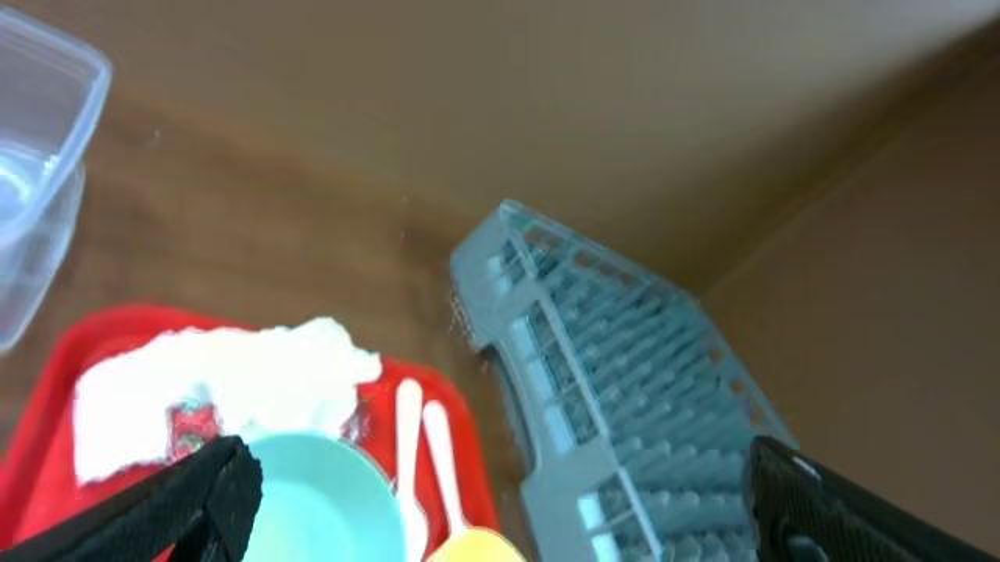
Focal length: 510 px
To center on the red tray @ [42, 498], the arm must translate left.
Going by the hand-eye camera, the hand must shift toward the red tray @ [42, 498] down.
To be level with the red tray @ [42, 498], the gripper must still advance 104 millimetres.
